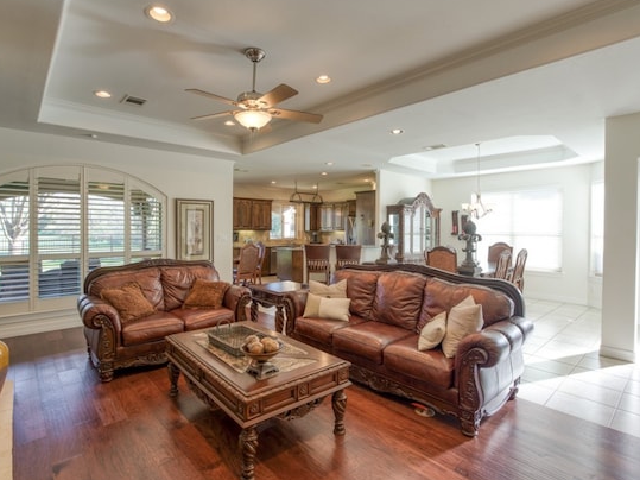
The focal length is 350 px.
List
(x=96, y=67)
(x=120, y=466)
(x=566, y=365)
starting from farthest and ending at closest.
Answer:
(x=566, y=365)
(x=96, y=67)
(x=120, y=466)

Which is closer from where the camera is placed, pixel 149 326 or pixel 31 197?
pixel 149 326

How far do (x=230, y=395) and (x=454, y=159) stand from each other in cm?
682

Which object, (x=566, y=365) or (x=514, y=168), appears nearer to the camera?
(x=566, y=365)

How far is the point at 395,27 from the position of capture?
2.57m

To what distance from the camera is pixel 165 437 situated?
7.76 ft

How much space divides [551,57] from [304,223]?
29.1ft

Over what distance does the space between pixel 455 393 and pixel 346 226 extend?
786 cm

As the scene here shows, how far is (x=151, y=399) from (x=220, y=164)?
13.8ft

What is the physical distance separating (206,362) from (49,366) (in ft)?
7.70

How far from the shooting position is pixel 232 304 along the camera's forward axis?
13.2 ft

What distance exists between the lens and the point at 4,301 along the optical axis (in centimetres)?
431

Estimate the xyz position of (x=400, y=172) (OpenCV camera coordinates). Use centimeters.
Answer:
(174, -146, 753)

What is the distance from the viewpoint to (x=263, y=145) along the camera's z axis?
5.34m

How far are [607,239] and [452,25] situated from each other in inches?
120

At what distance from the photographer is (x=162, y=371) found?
11.3 feet

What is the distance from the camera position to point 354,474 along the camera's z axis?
2058mm

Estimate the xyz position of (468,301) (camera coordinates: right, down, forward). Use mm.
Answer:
(1218, 502, 2891)

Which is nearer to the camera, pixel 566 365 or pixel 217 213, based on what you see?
pixel 566 365

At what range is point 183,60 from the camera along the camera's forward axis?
10.0 ft

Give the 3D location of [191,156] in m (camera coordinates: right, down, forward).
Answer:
(-2.15, -1.40, 5.69)

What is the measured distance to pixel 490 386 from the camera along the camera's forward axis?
2533 millimetres

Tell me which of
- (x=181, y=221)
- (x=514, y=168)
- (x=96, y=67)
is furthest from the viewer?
(x=514, y=168)
